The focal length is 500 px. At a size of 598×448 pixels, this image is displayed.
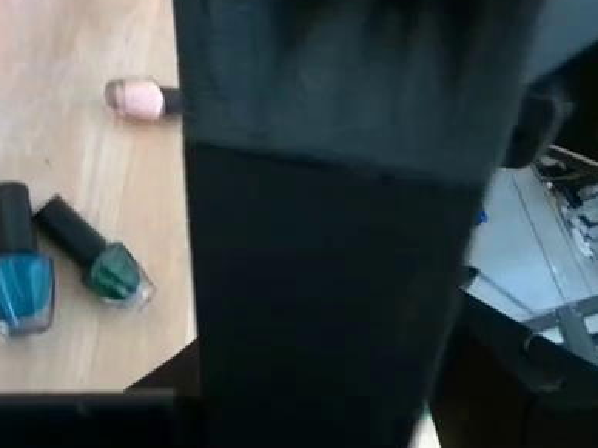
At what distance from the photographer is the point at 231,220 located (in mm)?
47

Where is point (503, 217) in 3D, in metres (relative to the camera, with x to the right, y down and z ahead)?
(1.694, -0.053, 4.126)

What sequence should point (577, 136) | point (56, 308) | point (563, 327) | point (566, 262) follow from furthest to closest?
point (566, 262) > point (563, 327) > point (56, 308) > point (577, 136)

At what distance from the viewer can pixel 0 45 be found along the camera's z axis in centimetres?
24.5

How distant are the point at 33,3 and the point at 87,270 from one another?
0.163 m

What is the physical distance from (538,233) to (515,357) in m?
5.204

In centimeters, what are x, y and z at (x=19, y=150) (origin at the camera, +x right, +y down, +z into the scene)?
(-13.0, -3.4, 22.8)

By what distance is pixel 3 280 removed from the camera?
185 millimetres

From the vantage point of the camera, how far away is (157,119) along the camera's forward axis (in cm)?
30.9

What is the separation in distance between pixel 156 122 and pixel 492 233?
375.3 cm

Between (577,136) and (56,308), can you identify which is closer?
(577,136)

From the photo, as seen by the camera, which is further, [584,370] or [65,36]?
[65,36]

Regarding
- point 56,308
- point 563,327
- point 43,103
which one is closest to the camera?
point 56,308

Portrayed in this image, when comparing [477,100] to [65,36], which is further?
[65,36]

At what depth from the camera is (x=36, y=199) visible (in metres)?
0.224

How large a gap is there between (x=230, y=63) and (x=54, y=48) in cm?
27.4

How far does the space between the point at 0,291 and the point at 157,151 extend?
135mm

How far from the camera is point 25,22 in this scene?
0.862ft

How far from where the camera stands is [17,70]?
24.6 centimetres

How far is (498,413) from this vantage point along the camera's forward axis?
6.6 cm

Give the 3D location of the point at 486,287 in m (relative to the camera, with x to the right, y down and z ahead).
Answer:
(1.205, 0.405, 3.217)

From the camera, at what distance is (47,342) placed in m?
0.201
